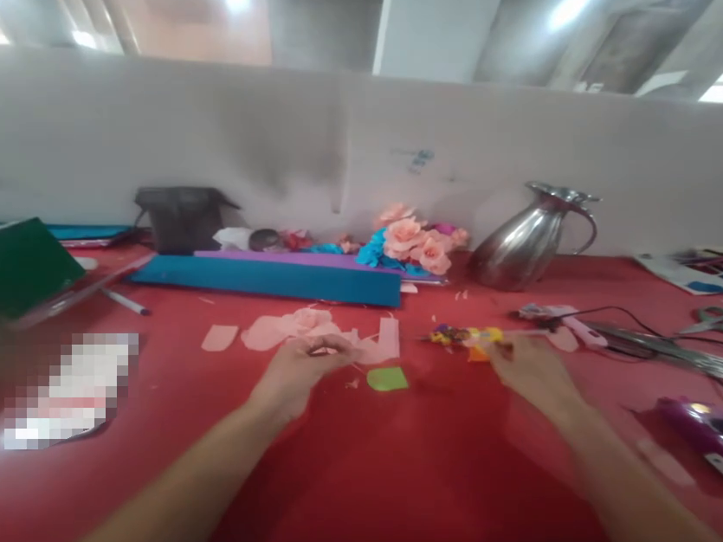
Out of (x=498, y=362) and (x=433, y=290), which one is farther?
(x=433, y=290)

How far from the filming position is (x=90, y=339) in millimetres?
319

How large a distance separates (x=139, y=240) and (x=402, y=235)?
583 mm

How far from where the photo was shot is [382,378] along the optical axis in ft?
1.17

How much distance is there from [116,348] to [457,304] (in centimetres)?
54.6

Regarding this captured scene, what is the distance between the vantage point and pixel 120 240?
563 mm

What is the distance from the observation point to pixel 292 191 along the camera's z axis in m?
0.57

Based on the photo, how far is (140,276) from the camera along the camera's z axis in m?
0.47

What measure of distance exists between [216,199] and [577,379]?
0.75m

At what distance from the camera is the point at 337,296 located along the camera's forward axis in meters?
0.50

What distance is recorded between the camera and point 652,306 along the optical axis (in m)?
0.60

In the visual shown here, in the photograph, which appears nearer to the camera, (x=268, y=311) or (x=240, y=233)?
(x=268, y=311)

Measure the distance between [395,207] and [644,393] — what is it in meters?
0.54

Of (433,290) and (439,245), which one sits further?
(433,290)

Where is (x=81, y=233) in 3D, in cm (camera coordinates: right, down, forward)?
(-58.7, -10.5, 53.7)

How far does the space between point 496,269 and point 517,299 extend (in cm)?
9.0

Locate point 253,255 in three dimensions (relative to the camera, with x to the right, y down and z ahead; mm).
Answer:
(-231, -42, 568)

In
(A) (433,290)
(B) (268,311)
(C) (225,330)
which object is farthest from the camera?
(A) (433,290)

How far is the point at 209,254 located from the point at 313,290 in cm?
26.2

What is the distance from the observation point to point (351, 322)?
1.475 feet

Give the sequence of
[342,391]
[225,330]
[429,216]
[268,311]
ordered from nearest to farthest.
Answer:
[342,391]
[225,330]
[268,311]
[429,216]

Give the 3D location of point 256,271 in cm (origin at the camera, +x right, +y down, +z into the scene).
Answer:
(-19.3, 0.3, 49.1)

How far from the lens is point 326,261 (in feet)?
1.87
